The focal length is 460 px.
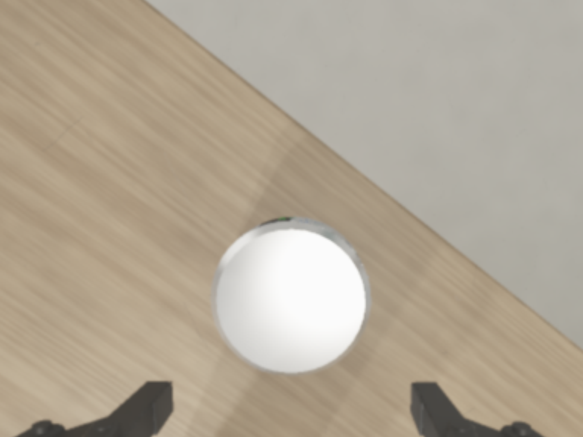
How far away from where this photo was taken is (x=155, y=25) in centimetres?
26.4

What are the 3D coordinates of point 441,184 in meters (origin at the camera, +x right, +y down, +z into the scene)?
(0.321, -0.072, 0.980)

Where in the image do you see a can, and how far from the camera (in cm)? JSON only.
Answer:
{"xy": [290, 296], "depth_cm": 23.8}

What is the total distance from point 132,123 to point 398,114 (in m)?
0.786

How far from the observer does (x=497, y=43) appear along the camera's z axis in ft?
3.109

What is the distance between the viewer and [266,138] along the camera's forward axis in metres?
0.266

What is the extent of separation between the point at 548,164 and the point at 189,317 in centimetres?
93.3

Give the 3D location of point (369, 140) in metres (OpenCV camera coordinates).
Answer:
(0.166, -0.162, 0.981)

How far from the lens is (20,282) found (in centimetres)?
28.2

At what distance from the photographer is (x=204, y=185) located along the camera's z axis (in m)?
0.270

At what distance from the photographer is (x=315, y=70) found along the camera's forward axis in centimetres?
97.5

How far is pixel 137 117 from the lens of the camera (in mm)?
269

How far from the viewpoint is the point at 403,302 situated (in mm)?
270
